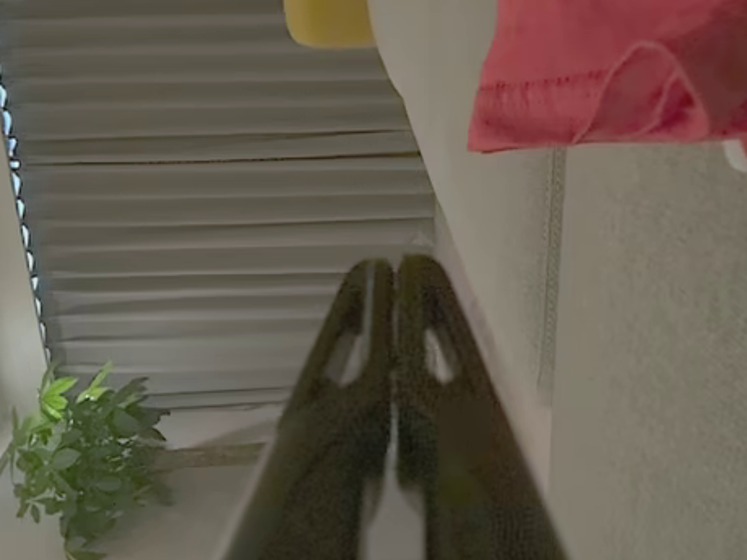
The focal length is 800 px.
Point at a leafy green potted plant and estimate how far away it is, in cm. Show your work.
Pixel: (86, 443)
Edge pixels: (18, 513), (147, 404)
Size in the image = √((147 − 18)² + (513 − 404)²) = 169 px
Physical size ≈ 74.1 cm
Distance = focal length × physical size / size in the image = 800 × 74.1 / 169 = 350.8 cm
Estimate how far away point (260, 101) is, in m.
3.78
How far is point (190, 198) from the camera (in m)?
3.94
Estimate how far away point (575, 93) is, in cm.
17.3
